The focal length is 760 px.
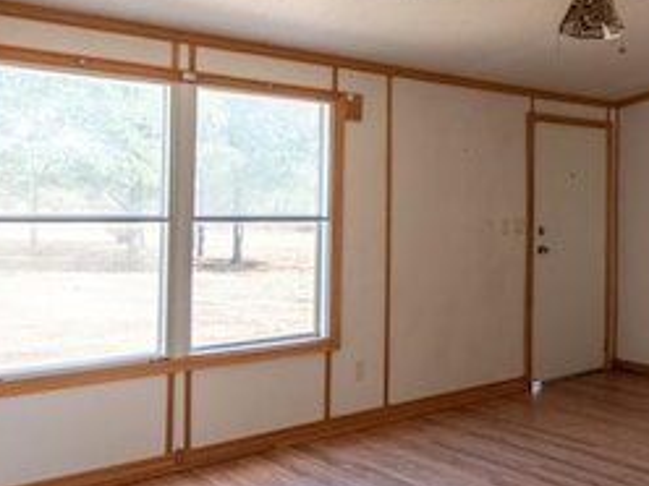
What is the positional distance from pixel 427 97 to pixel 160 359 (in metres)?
2.34

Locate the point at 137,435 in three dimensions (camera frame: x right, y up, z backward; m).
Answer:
(-0.88, -0.96, -4.34)

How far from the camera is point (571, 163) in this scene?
235 inches

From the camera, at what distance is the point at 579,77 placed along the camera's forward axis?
540 cm

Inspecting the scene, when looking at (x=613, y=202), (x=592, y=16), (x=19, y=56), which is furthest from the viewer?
(x=613, y=202)

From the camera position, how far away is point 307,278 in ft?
16.0

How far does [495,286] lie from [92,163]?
113 inches

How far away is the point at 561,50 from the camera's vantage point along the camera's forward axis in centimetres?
471

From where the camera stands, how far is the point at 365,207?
16.3 feet

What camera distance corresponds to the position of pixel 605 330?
6288mm

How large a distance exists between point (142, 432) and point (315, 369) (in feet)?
3.30

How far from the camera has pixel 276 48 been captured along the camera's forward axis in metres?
4.58

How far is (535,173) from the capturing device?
576 cm

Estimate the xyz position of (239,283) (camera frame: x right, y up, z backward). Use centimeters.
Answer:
(-43, -22, -464)

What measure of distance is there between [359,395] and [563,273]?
2071 millimetres

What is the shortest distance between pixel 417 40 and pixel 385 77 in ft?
1.87

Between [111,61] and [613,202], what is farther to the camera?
[613,202]

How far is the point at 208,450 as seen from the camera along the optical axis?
453 cm

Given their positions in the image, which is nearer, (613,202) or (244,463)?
(244,463)

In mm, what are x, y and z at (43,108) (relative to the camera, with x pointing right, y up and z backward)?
(-1276, 663, -4072)

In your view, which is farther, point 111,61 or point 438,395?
point 438,395

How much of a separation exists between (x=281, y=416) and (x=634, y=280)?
3.20 metres

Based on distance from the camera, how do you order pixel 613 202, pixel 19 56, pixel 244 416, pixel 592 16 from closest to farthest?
1. pixel 592 16
2. pixel 19 56
3. pixel 244 416
4. pixel 613 202
